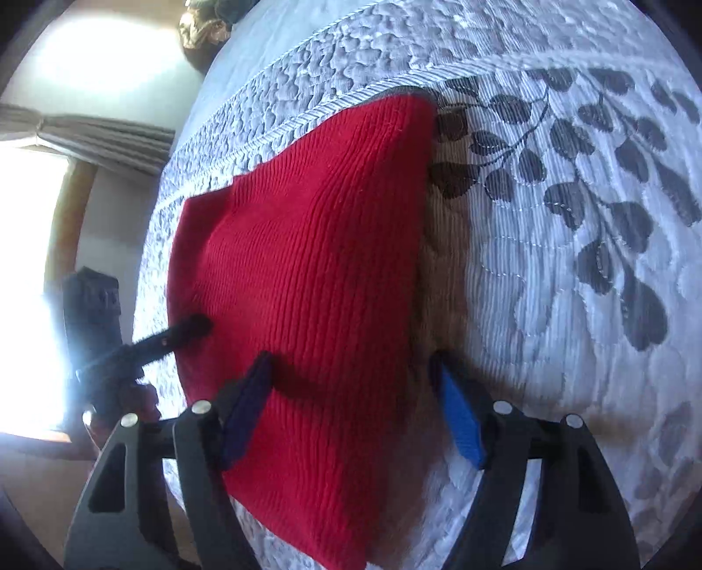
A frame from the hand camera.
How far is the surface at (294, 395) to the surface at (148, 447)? 64 millimeters
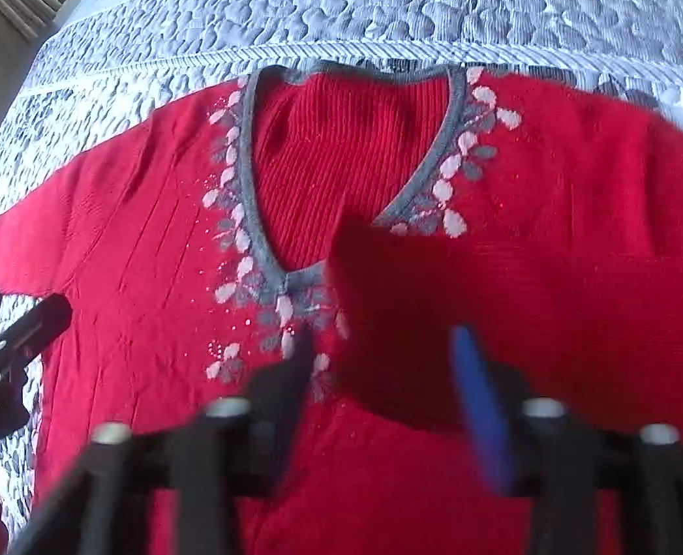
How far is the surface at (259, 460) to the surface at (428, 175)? 165 millimeters
